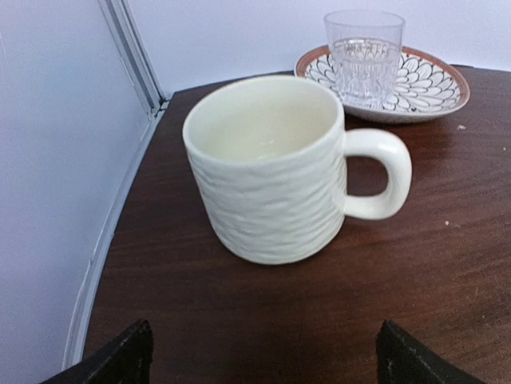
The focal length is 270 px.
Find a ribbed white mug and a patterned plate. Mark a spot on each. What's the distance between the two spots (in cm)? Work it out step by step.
Ribbed white mug: pixel (268, 144), depth ≈ 18.9 cm
Patterned plate: pixel (432, 90), depth ≈ 26.7 cm
Gap across the image ≈ 22.5 cm
Depth gap = 26.7 - 18.9 = 7.8 cm
Straight-line distance = √(gap across the image² + depth gap²) = √(22.5² + 7.8²) = 23.8 cm
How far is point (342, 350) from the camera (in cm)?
13.2
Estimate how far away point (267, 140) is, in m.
0.187
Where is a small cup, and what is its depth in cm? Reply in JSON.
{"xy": [364, 36], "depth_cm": 20.1}
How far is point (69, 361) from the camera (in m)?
0.149
